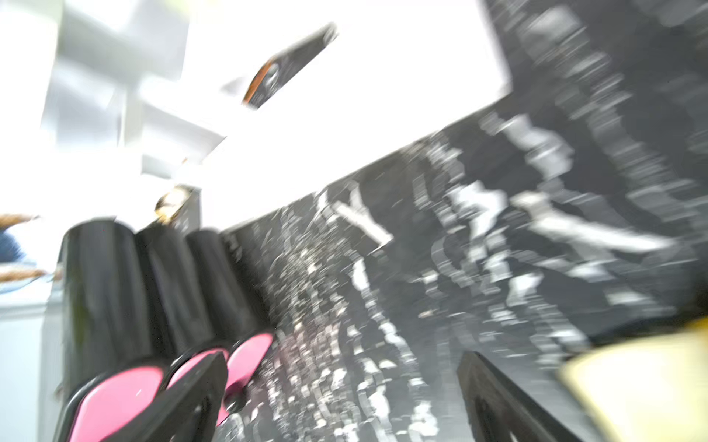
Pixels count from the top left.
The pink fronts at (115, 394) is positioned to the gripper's left.
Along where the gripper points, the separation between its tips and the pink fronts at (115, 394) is 57 mm.
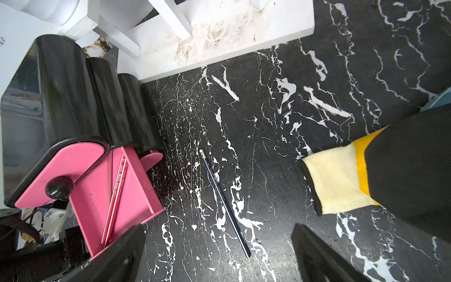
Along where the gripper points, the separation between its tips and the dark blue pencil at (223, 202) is 144 mm.
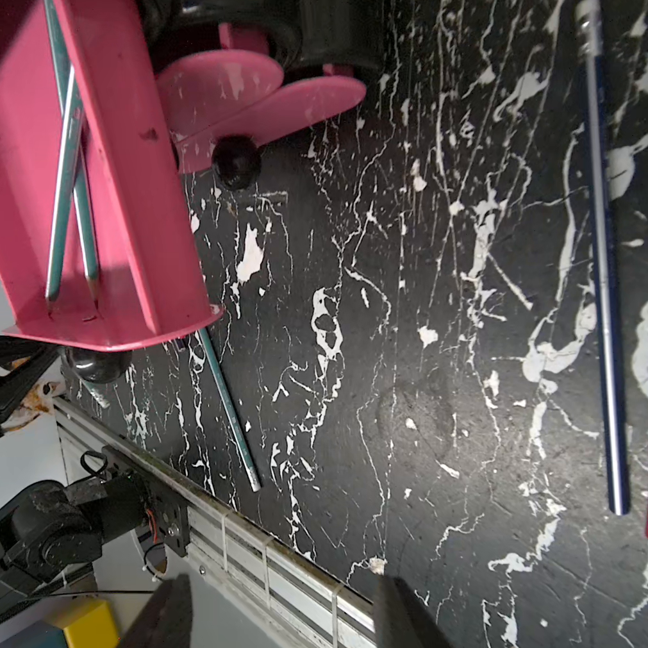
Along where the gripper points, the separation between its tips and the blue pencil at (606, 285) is 102 mm.
